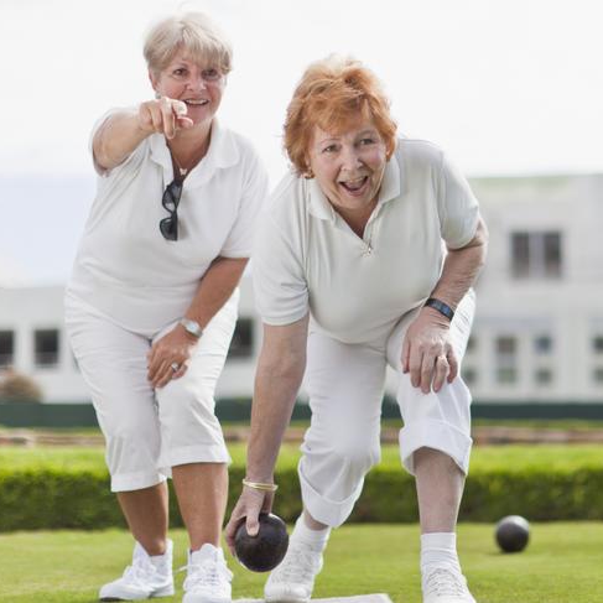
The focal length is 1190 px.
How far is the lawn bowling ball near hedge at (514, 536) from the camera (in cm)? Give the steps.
Edges: (511, 515), (511, 553)
True span ≈ 19.6 cm
Apparent span = 553 − 515 = 38 px
Depth = focal length × true span / apparent span = 1190 × 19.6 / 38 = 613.8 cm
